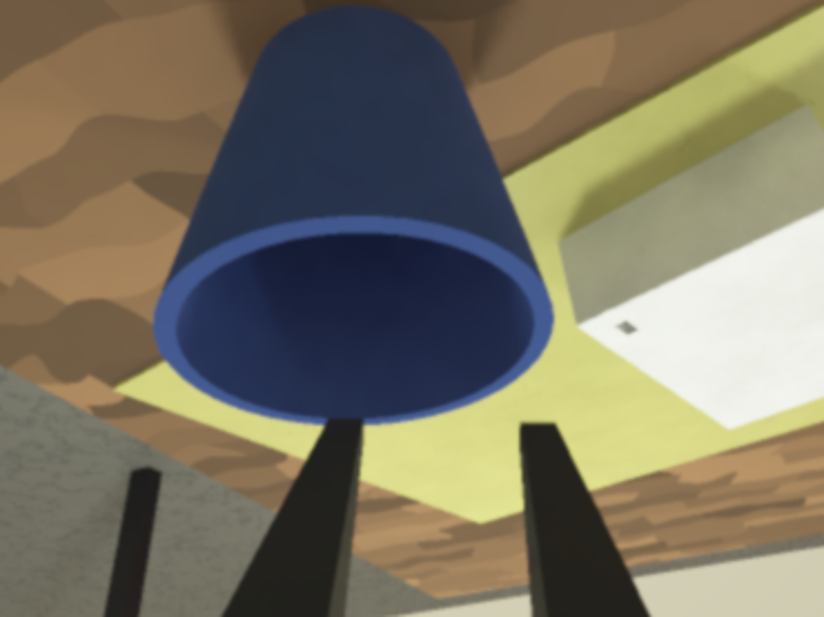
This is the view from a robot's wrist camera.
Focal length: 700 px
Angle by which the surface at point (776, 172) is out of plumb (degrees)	0°
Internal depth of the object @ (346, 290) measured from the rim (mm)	88 mm
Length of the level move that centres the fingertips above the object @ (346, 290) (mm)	32 mm
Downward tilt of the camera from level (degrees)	34°
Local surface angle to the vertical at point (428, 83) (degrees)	9°
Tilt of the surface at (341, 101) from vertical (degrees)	9°
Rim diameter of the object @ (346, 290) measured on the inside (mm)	83 mm
